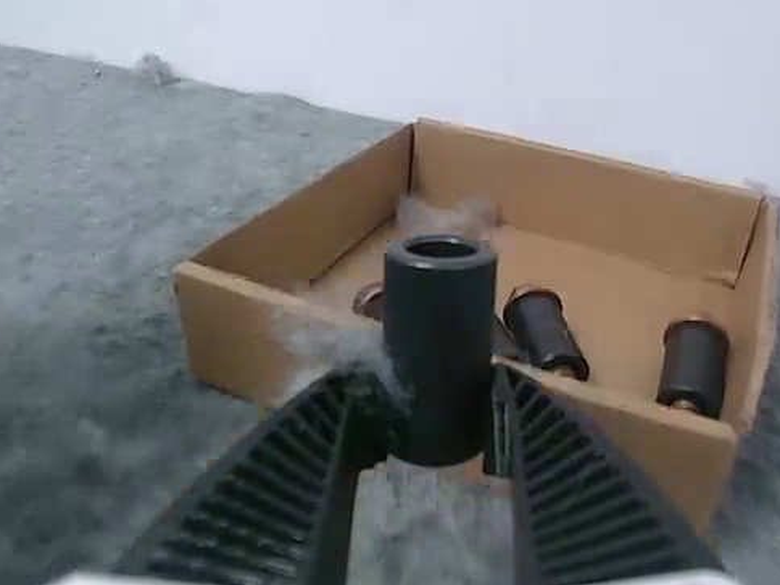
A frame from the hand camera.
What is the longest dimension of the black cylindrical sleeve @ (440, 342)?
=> 3.8 cm
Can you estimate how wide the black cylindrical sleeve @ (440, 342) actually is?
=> 1.7 cm
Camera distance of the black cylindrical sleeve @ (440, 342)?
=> 11.2 cm
